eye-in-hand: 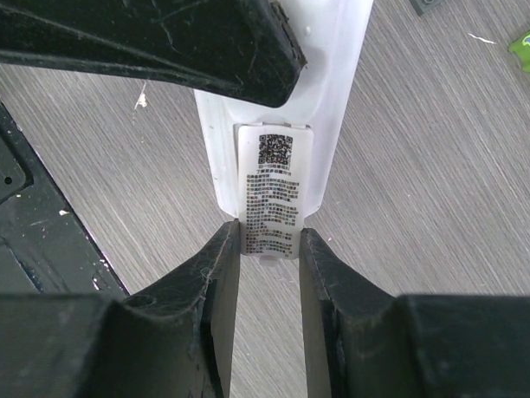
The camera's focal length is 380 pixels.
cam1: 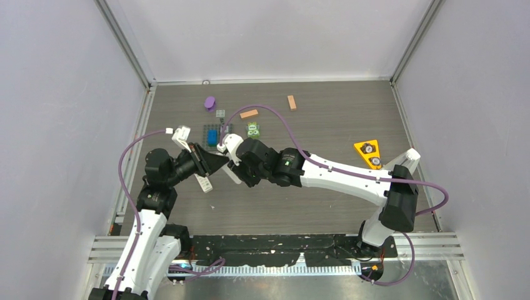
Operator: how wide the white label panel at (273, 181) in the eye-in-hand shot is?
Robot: Approximately 23 mm.
